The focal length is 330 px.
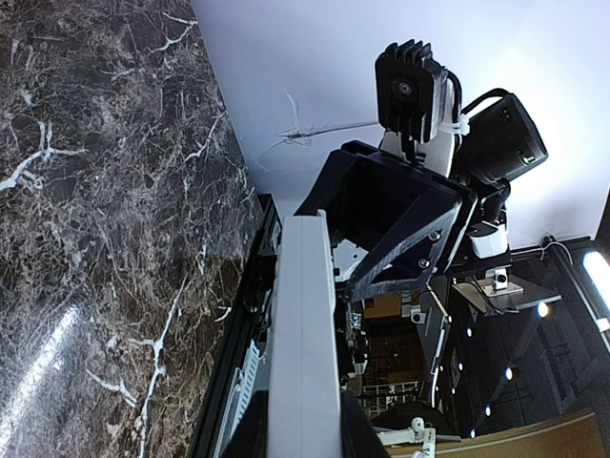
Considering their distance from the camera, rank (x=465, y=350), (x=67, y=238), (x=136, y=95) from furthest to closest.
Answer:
1. (x=465, y=350)
2. (x=136, y=95)
3. (x=67, y=238)

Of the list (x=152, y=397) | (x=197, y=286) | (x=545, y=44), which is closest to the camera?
(x=152, y=397)

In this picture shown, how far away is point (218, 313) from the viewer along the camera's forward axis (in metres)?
0.45

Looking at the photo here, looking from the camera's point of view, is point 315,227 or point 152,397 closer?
point 315,227

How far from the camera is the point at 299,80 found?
593 millimetres

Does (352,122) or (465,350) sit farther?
(465,350)

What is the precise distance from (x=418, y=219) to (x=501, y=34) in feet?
1.94

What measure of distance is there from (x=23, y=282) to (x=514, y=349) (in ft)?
16.96

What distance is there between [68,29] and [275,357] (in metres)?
0.33

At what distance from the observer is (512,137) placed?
0.20m

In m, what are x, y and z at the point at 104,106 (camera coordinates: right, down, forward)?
(-0.189, -0.121, 0.267)

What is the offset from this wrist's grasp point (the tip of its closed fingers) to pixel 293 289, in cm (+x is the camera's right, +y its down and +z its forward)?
(-0.4, -3.3, 2.1)

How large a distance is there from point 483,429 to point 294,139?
19.038ft

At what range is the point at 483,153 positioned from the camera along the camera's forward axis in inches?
8.51

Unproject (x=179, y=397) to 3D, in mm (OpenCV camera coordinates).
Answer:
(-133, 189, 321)

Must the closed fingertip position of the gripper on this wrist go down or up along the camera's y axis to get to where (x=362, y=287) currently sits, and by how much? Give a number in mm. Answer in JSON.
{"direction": "up", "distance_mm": 26}

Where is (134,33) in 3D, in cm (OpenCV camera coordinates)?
(-19.4, -23.4, 31.0)

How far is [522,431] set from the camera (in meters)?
1.93

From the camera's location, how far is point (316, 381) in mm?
83

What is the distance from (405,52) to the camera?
141 mm

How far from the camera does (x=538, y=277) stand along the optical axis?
2.443ft

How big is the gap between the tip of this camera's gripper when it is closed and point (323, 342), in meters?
0.02

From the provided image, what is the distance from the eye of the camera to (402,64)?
0.475 feet

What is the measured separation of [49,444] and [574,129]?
3.269 feet

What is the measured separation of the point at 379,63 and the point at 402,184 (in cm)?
7.4

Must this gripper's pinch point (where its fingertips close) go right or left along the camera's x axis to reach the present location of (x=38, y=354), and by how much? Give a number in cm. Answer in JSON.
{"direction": "left", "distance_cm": 18.7}

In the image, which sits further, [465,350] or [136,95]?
[465,350]
